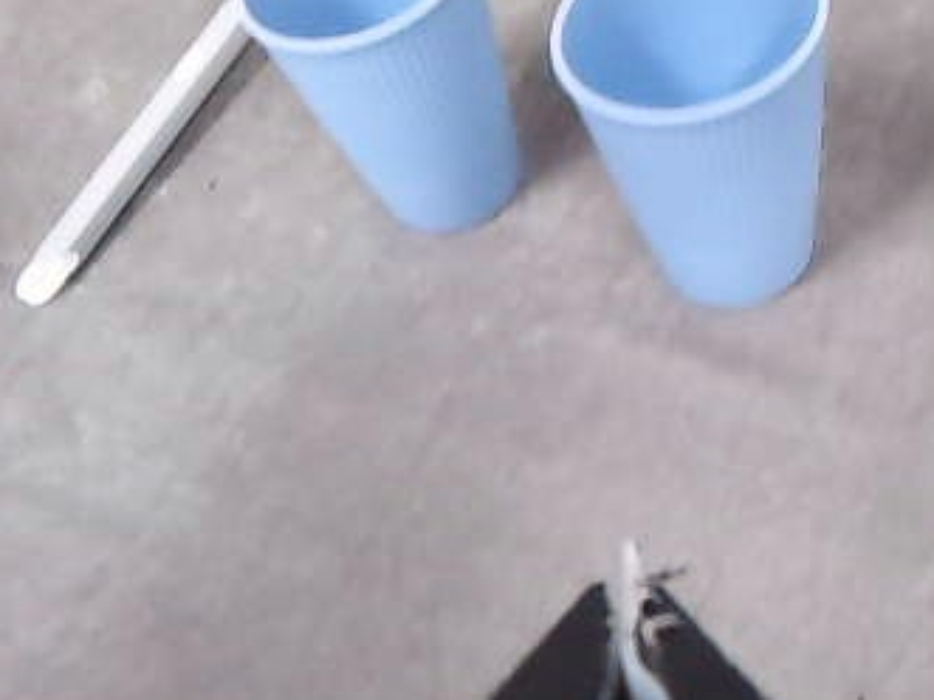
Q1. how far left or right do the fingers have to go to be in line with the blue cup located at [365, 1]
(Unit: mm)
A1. 95 millimetres to the left

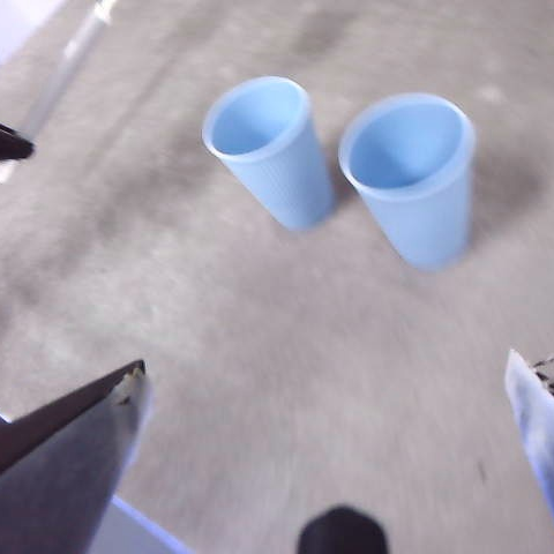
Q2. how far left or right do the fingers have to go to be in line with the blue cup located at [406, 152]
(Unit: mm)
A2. 53 millimetres to the right

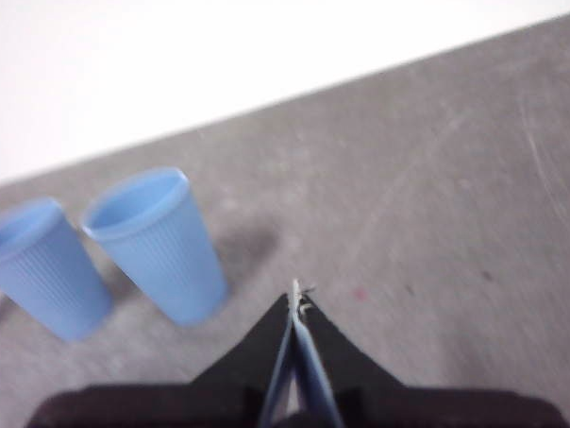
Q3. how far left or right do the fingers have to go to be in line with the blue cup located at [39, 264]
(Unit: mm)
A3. 204 millimetres to the left

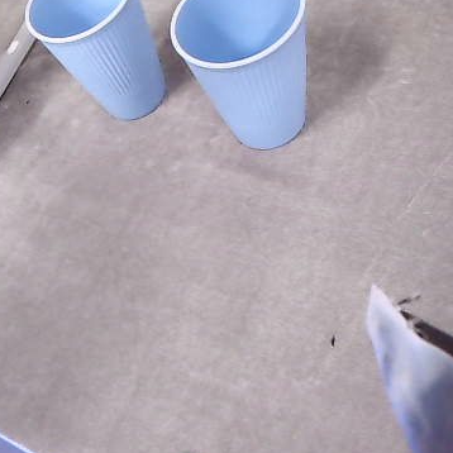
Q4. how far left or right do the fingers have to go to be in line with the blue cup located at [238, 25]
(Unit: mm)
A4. 41 millimetres to the right

